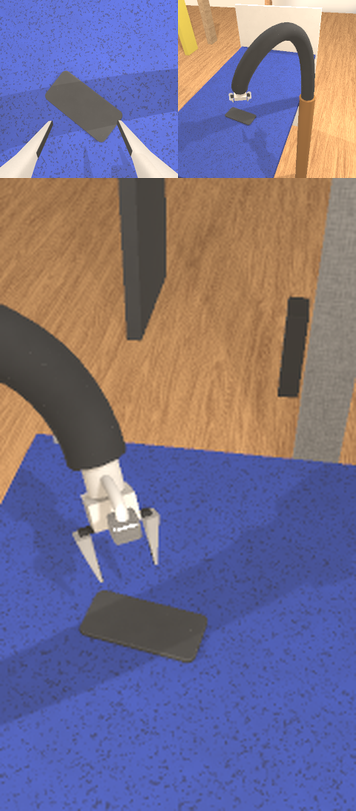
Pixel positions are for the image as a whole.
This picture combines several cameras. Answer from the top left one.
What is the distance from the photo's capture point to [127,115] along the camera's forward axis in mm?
194

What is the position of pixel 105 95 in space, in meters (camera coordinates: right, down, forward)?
(0.036, 0.013, 0.199)

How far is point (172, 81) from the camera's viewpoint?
0.639 ft

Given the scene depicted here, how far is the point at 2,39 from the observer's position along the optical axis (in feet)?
0.716

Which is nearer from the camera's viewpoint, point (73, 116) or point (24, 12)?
point (73, 116)

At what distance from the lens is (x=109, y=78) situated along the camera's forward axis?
0.201 meters

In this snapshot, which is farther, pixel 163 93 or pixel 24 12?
pixel 24 12

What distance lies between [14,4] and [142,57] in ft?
1.080

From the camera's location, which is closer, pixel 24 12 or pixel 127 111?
pixel 127 111

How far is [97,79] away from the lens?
7.95 inches

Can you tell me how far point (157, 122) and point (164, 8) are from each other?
25.3 centimetres

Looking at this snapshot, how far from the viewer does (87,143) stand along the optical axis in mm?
194

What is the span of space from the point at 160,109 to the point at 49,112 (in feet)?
0.780

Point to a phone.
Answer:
[83, 106]

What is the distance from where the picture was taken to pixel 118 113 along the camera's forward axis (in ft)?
0.614

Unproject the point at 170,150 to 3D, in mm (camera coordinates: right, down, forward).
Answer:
(165, 125, 186)

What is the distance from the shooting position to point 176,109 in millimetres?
191

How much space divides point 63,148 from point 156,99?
221mm
